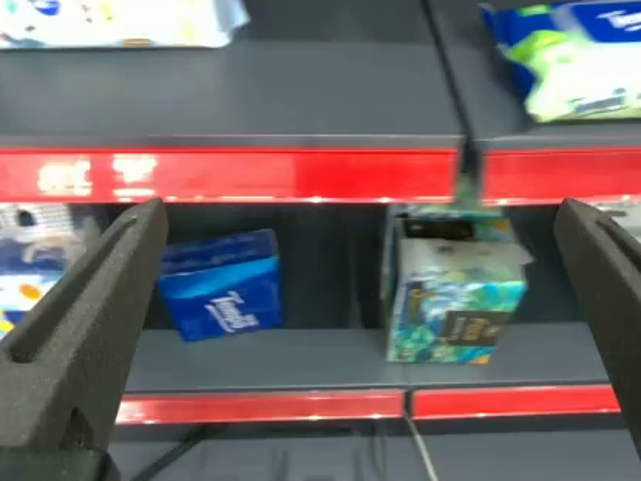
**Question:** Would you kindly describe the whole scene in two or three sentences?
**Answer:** The photo shows dark grey shelves with shiny red strips along their front edges, seen between two dark gripper fingers. On the middle shelf there is a small blue pack and a colourful green-blue box, with part of another package at the left. More packages are partly visible on the shelf above.

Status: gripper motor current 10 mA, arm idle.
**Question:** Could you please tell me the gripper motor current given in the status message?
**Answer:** 10 mA

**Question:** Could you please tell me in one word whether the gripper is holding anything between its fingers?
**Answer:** No

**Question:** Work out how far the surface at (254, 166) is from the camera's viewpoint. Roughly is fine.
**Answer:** ~36 cm

